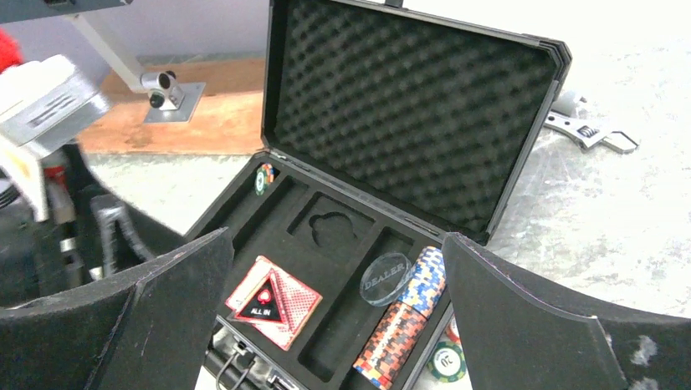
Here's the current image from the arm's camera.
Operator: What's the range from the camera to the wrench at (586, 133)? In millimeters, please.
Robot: 471 mm
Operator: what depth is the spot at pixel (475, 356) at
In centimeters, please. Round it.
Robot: 11 cm
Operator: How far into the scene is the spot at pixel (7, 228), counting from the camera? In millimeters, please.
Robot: 182 mm
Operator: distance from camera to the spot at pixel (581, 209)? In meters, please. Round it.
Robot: 0.44 m
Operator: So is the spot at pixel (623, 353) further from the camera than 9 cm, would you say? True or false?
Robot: False
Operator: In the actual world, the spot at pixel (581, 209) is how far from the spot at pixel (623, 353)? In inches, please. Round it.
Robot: 18 in
